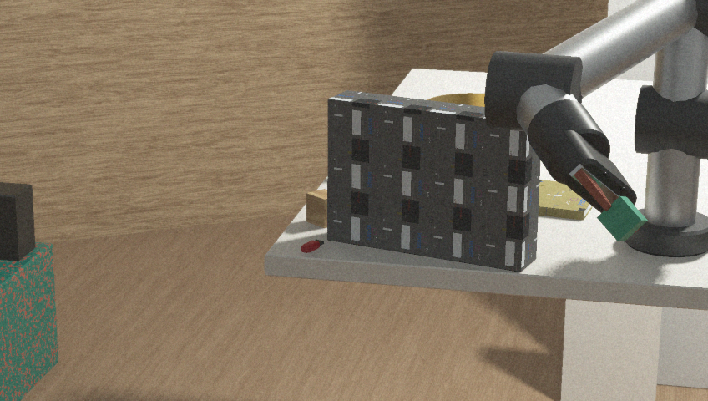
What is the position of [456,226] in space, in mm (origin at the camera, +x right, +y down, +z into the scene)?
(133, 34, 2096)

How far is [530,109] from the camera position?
71.70 inches

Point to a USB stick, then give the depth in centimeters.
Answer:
[311, 246], 213.8 centimeters

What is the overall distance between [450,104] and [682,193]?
0.330 metres

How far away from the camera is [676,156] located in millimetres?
2115

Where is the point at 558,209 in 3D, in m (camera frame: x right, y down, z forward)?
(0.291, 0.012, 2.292)

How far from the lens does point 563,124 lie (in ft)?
5.809

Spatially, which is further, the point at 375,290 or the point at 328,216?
the point at 375,290

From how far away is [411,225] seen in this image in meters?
2.125

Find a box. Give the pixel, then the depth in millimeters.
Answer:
(430, 181), 2095 millimeters

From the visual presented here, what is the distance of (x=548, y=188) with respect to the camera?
2386 millimetres

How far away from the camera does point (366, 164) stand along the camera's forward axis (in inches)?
83.85

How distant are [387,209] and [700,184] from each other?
58.4 centimetres

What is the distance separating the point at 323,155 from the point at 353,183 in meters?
2.983

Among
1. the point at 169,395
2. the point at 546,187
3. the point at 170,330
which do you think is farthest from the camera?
the point at 170,330

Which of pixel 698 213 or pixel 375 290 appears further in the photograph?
pixel 375 290

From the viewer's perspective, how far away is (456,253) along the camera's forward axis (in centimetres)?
210.6

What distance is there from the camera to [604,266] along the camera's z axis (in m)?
2.095

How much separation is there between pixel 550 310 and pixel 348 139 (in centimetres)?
231.8
